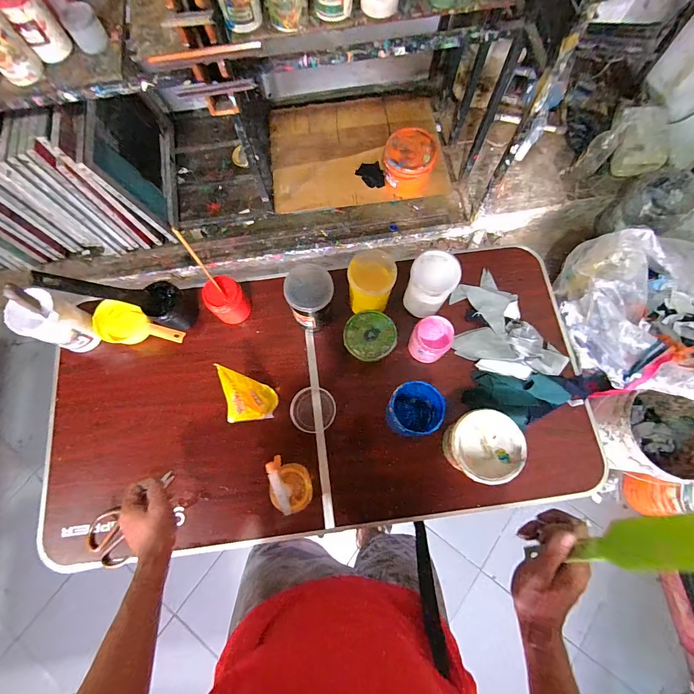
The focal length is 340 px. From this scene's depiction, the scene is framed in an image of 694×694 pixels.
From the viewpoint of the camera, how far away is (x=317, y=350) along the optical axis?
0.812 meters

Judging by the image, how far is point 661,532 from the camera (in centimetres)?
31.4

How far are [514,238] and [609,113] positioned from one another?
71.5 cm

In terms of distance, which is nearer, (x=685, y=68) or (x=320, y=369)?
(x=320, y=369)

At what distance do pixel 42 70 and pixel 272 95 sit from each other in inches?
39.99

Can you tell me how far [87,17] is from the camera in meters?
0.910

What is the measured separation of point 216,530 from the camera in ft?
2.331

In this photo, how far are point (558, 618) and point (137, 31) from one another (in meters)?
1.597

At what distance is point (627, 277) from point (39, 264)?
91.53 inches

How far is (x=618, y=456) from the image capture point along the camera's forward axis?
1095 millimetres

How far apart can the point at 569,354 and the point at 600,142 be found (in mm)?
1205

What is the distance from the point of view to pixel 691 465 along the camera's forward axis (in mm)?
1190

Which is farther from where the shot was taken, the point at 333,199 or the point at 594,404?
the point at 333,199

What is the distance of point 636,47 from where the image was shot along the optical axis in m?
1.457

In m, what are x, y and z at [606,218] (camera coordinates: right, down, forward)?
(1.236, -0.611, 1.629)

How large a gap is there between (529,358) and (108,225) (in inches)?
63.99

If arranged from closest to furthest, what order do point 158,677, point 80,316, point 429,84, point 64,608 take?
point 80,316, point 158,677, point 64,608, point 429,84

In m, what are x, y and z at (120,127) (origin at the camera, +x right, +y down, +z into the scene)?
(-0.972, -0.943, 1.469)

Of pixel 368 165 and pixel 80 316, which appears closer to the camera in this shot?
pixel 80 316

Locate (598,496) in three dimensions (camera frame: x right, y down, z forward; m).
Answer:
(1.002, 0.594, 1.364)

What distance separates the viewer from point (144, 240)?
1.517 m

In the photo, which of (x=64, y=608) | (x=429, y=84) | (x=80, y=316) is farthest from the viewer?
(x=429, y=84)

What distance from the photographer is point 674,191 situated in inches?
56.03
